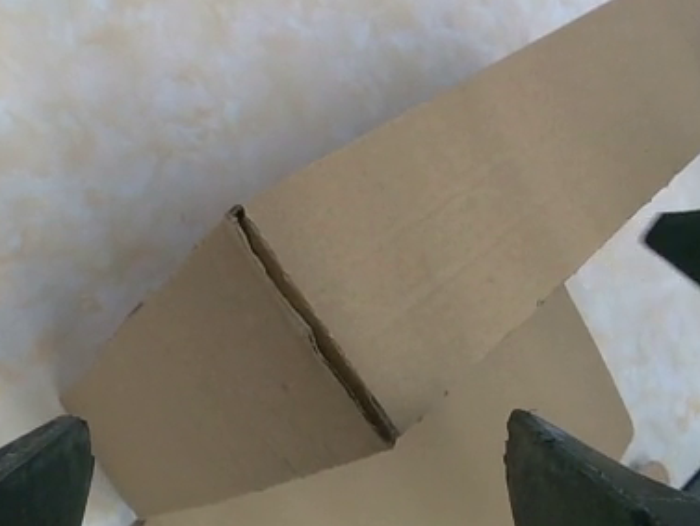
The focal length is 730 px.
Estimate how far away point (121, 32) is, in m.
0.347
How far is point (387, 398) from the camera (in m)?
0.151
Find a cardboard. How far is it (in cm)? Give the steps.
Pixel: (422, 240)
Edge pixels: (379, 130), (537, 302)
Size in the image = sqrt((537 - 379)^2 + (302 - 130)^2) = 234 px
Physical size: about 5.7 cm
Depth = focal length * physical size / size in the image = 730 * 5.7 / 234 = 17.8 cm
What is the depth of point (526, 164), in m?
0.194
